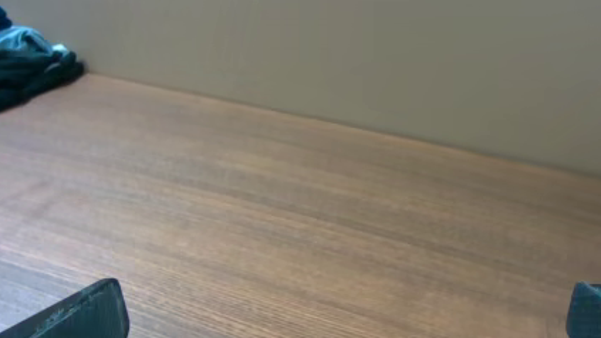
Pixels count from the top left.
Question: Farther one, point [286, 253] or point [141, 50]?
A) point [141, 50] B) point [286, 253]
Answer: A

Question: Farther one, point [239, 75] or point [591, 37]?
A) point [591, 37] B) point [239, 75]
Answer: B

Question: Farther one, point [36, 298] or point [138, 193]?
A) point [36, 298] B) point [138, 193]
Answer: B

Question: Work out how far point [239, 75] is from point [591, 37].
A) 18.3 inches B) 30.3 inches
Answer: A

